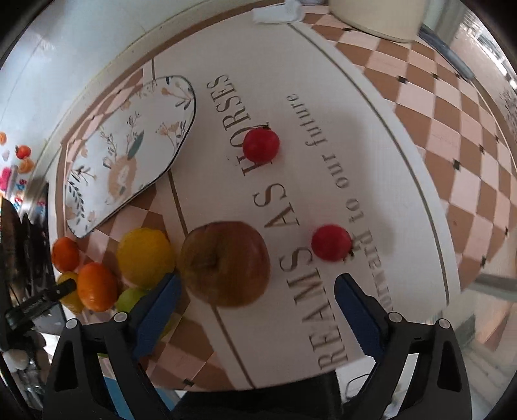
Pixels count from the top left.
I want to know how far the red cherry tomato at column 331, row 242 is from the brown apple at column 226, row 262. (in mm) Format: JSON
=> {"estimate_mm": 75}
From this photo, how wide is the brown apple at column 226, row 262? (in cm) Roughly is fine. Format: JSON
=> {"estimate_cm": 6}
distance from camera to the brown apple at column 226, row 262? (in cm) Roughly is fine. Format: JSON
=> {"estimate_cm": 12}
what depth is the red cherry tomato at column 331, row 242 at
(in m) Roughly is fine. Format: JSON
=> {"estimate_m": 0.14}
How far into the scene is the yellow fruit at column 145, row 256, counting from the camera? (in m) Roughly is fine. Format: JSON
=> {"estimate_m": 0.15}
